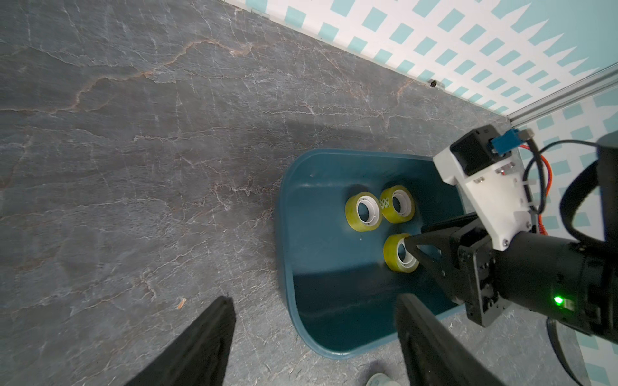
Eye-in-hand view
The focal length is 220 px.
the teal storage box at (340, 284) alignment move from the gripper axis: Right by 0.033 m and down by 0.117 m.
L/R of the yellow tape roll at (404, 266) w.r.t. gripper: Right.
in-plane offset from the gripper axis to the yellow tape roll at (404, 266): Right by 0.119 m and down by 0.120 m.
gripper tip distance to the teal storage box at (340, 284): 0.164 m.
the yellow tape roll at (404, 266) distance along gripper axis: 0.141 m.
